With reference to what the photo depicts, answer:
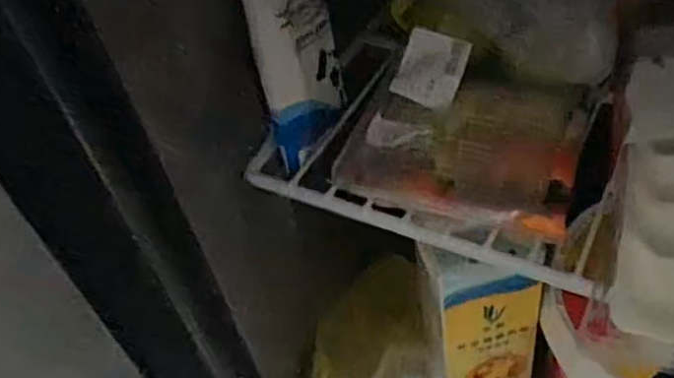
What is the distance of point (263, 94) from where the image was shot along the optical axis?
41.7 centimetres

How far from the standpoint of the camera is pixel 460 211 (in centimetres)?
38.8

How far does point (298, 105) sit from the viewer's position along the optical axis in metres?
0.414

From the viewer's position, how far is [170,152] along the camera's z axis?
37.7 cm

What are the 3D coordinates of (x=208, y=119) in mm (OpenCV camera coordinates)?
(-72, -39, 402)

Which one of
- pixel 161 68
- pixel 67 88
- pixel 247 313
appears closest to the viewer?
pixel 67 88

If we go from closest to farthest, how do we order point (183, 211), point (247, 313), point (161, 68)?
point (161, 68) < point (183, 211) < point (247, 313)

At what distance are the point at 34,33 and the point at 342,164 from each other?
16.4 cm

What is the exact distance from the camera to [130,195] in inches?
14.03

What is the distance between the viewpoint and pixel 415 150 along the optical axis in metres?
0.389

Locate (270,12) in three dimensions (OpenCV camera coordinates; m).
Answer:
(-0.036, -0.097, 0.385)

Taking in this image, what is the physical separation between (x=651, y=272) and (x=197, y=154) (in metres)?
0.246

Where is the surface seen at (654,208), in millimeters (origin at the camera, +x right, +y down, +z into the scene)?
(157, 10, 330)

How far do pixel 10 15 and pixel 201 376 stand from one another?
0.842ft

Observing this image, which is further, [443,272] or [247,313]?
[247,313]

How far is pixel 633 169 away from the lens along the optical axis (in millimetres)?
343

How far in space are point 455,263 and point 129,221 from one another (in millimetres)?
188

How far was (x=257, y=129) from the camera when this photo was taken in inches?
17.39

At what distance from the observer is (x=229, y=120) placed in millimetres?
419

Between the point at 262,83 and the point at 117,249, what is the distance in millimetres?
124

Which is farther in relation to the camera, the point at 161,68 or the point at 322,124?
the point at 322,124

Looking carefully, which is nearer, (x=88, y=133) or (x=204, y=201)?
(x=88, y=133)

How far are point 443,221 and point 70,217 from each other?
7.43 inches
